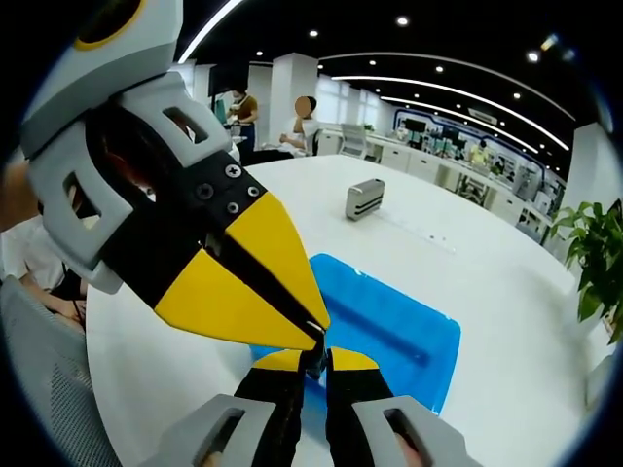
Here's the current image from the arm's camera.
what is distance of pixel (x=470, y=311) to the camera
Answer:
The depth is 22.1 centimeters.
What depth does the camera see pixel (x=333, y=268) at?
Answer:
Somewhere near 21.2 centimeters.
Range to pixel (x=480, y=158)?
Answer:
307.1 centimeters from the camera.
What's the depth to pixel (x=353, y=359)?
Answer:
Pixel (x=353, y=359) sits about 8.4 centimeters away.
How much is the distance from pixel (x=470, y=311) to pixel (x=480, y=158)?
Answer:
About 486.7 centimeters.
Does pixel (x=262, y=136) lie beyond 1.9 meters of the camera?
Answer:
yes
